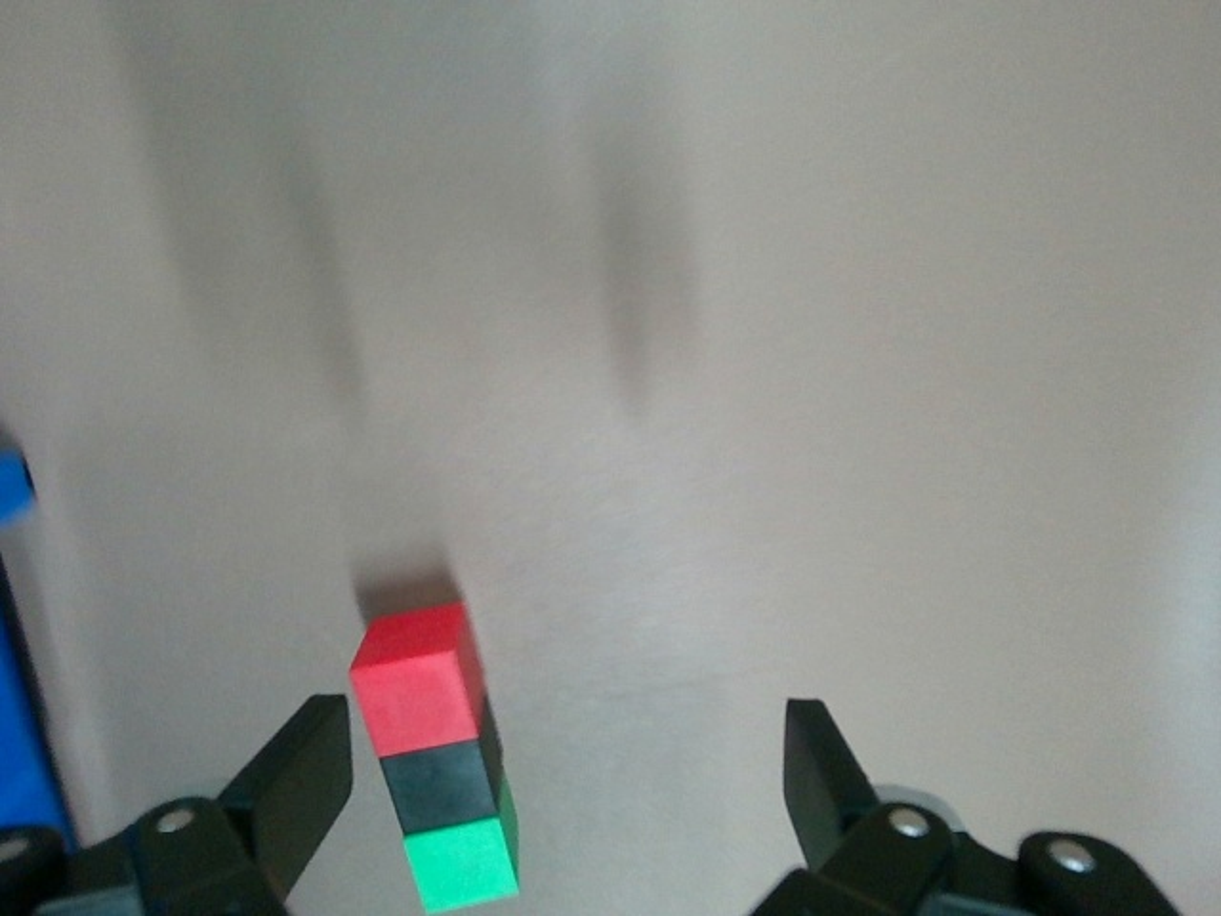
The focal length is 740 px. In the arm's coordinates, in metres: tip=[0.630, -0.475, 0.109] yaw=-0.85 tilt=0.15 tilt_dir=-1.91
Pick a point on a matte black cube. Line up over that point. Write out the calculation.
Matte black cube: pixel (443, 787)
Going straight down, the gripper lands at: (565, 563)
Offset right in the picture: about -0.042 m
Offset up in the picture: about -0.055 m
Picture right, in the arm's axes = (cos(yaw), sin(yaw)) = (cos(-0.85), sin(-0.85)) = (0.660, -0.751)
Picture up, in the arm's axes = (-sin(yaw), cos(yaw)) = (0.751, 0.660)
Move = offset right * picture right + offset up * picture up = -0.042 * (0.660, -0.751) + (-0.055) * (0.751, 0.660) = (-0.069, -0.005) m
New position = tip + move = (0.630, -0.475) + (-0.069, -0.005) = (0.561, -0.480) m
Distance to move = sqrt((-0.069)^2 + (-0.005)^2) = 0.069 m
Lined up before the move (within 0.02 m)? 0.069 >= 0.02, so no
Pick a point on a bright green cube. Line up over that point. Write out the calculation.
Bright green cube: pixel (464, 867)
Going straight down, the gripper lands at: (565, 563)
Offset right in the picture: about -0.037 m
Offset up in the picture: about -0.086 m
Picture right, in the arm's axes = (cos(yaw), sin(yaw)) = (cos(-0.85), sin(-0.85)) = (0.660, -0.751)
Picture up, in the arm's axes = (-sin(yaw), cos(yaw)) = (0.751, 0.660)
Move = offset right * picture right + offset up * picture up = -0.037 * (0.660, -0.751) + (-0.086) * (0.751, 0.660) = (-0.089, -0.029) m
New position = tip + move = (0.630, -0.475) + (-0.089, -0.029) = (0.541, -0.504) m
Distance to move = sqrt((-0.089)^2 + (-0.029)^2) = 0.094 m
Lined up before the move (within 0.02 m)? 0.094 >= 0.02, so no
